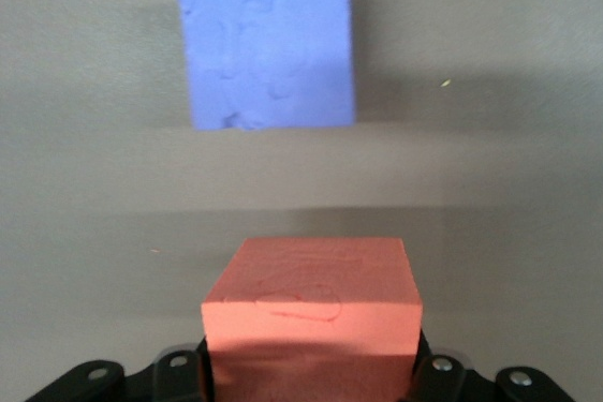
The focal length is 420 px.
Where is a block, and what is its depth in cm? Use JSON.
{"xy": [311, 333], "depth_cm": 11.9}
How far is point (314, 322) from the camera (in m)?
0.118
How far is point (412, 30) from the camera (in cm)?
20.6
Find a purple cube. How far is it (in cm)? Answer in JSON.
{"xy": [266, 44], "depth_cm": 15.2}
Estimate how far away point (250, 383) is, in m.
0.123
